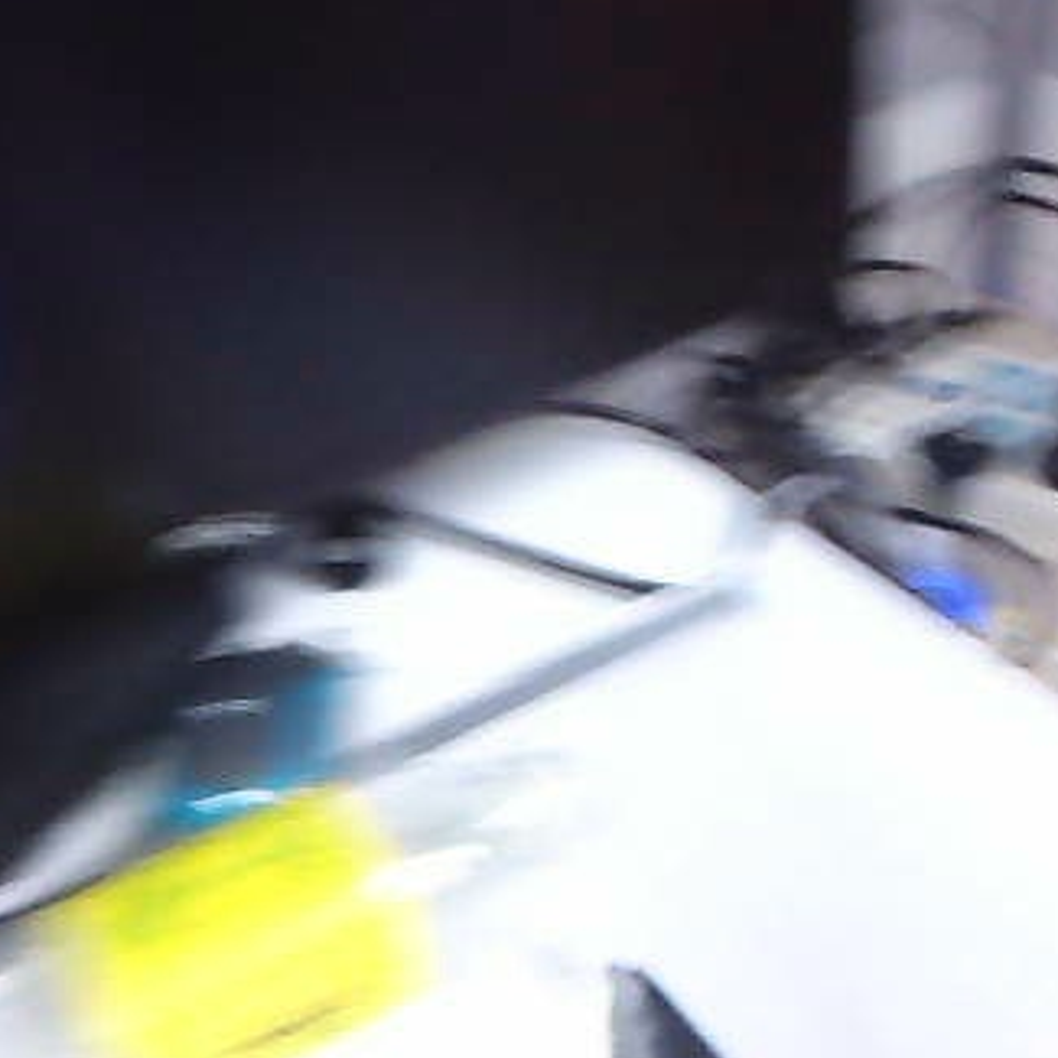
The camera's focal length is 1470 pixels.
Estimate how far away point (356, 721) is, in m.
0.511
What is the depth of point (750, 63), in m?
0.471
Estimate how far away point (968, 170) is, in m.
0.676
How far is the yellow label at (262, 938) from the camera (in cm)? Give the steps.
Physical size ~ 8.3 cm
Endpoints: (84, 1028), (378, 881)
Size in pixels = sqrt((378 - 84)**2 + (1028 - 881)**2) = 329 px
Distance from the camera = focal length * physical size / size in pixels = 1470 * 8.3 / 329 = 37.1 cm
